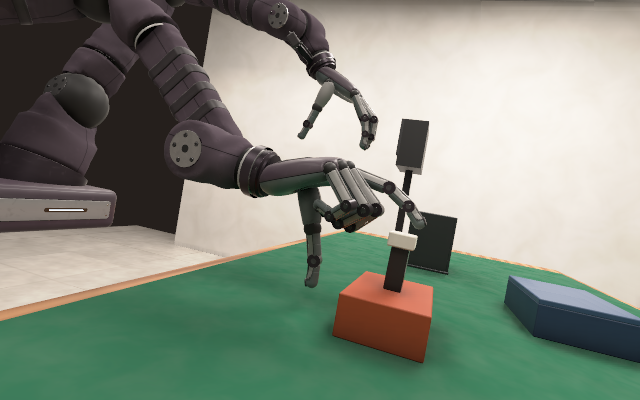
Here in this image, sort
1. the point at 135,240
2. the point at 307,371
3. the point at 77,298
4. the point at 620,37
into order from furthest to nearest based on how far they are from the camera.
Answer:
the point at 135,240
the point at 620,37
the point at 77,298
the point at 307,371

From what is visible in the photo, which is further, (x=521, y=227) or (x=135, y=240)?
(x=135, y=240)

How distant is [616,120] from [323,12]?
9.690 ft

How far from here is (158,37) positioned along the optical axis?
54.4 centimetres

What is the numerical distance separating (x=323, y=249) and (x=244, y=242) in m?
3.266

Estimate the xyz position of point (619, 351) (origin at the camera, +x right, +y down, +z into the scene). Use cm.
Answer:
(37.3, 18.9, 44.1)

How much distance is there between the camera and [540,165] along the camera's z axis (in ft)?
10.499

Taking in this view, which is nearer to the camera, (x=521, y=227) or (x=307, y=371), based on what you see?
(x=307, y=371)

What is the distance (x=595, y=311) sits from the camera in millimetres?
449

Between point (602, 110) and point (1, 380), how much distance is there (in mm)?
3998

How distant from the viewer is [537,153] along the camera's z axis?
3209 millimetres

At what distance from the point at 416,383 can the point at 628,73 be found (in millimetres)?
3949

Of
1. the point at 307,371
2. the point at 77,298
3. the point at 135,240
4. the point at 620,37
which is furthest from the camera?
the point at 135,240

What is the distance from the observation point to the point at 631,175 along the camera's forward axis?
3.005 metres

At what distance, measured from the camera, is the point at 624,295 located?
9.826ft

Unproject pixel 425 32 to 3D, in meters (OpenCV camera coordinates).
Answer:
(1.048, -1.664, 3.519)

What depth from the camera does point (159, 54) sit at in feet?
1.782

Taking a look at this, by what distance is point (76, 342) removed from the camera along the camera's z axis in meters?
0.262

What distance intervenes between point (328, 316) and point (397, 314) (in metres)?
0.102

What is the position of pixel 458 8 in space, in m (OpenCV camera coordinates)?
(1.344, -1.858, 3.437)

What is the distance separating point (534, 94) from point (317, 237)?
11.668 ft

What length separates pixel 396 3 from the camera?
11.837 ft

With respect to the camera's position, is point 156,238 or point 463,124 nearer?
point 463,124
